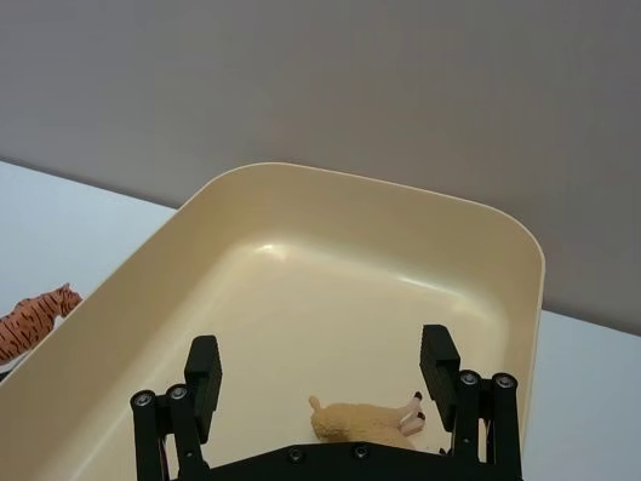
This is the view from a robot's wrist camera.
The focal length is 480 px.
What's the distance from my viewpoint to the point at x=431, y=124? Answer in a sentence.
I'd estimate 300 millimetres.
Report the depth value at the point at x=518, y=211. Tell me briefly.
About 317 millimetres.
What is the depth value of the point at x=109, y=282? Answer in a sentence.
The camera is 299 millimetres from the point at x=109, y=282.
